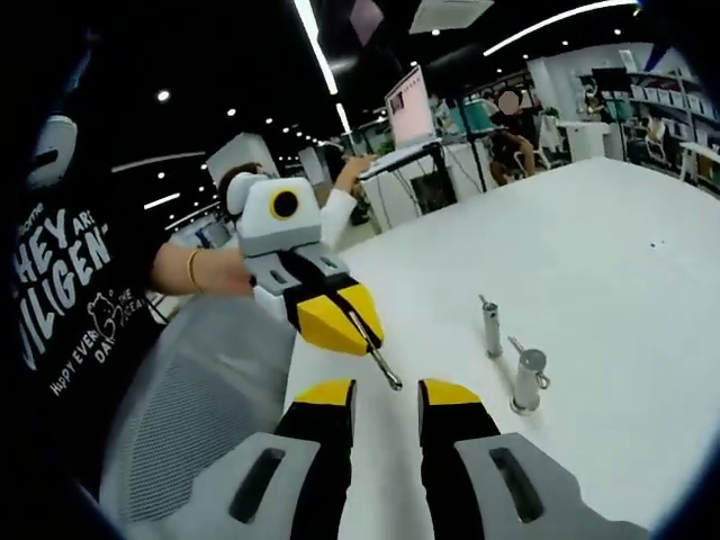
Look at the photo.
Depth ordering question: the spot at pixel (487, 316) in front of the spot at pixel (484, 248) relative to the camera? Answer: yep
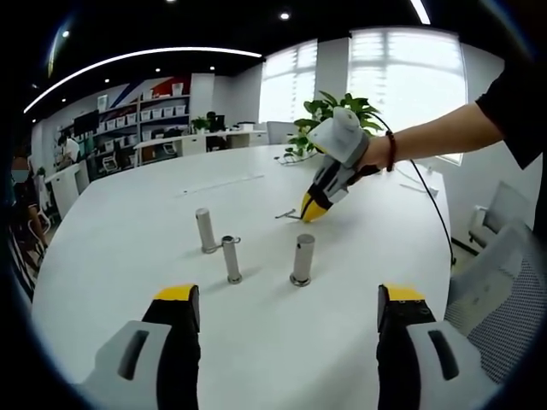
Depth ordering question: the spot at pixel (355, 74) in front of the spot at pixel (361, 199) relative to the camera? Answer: nope
